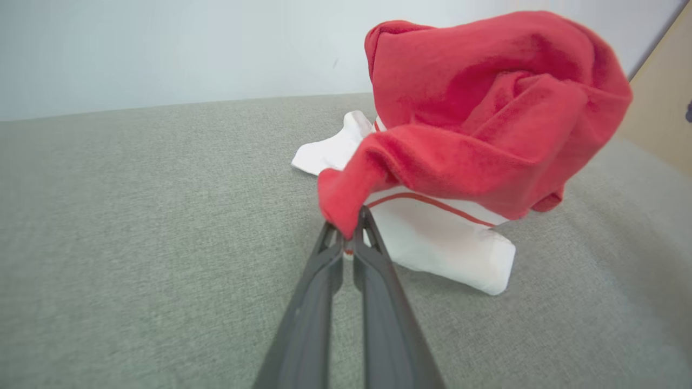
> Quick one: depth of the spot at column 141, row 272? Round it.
Its depth is about 14 cm.
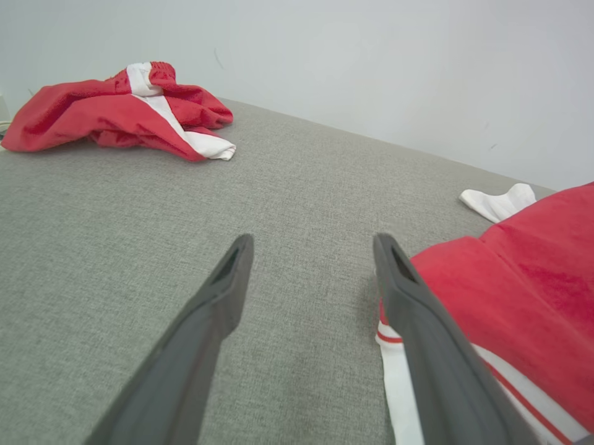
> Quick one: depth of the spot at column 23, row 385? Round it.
Its depth is about 14 cm.
